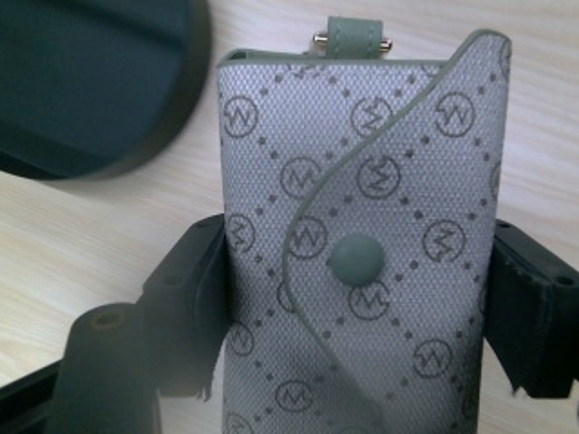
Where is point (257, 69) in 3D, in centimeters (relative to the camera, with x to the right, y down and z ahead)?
(-0.6, -2.7, 7.2)

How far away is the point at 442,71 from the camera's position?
0.224ft

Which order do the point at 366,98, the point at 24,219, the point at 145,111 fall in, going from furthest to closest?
the point at 24,219
the point at 145,111
the point at 366,98

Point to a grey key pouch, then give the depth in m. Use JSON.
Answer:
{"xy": [364, 181], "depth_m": 0.073}

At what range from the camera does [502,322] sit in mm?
77

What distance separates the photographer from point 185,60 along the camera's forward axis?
0.19 metres

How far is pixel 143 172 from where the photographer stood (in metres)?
0.22

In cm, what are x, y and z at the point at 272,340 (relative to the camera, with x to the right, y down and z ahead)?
(-0.3, 2.6, 8.2)

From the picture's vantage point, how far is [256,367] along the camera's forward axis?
8.3cm

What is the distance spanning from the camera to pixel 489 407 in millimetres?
198

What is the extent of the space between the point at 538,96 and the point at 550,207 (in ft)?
0.18

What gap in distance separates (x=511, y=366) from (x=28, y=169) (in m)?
0.25

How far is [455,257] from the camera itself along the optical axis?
7.4 cm

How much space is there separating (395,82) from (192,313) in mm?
54

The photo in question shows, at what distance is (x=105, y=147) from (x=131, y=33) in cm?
6.3

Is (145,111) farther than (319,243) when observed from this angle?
Yes

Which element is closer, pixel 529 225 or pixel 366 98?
pixel 366 98

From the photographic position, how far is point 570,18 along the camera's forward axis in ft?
0.59
